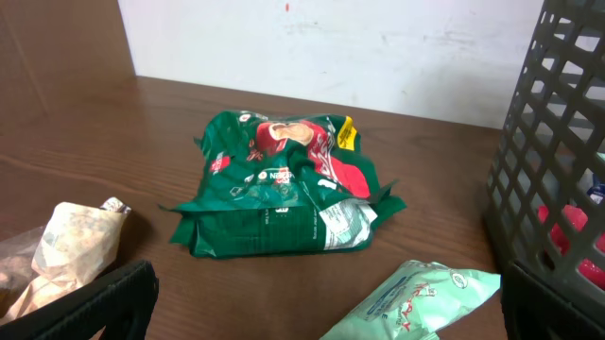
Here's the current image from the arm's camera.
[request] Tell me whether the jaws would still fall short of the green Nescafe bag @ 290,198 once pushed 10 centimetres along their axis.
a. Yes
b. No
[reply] a.
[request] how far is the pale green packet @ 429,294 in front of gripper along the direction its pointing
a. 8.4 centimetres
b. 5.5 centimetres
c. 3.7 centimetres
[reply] a.
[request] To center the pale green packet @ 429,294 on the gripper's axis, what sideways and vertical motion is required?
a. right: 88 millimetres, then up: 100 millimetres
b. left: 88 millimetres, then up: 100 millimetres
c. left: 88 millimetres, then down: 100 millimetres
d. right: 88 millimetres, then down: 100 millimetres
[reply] d.
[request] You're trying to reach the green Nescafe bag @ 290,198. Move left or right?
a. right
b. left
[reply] b.
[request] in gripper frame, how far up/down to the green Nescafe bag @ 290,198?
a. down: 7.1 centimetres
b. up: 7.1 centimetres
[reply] a.
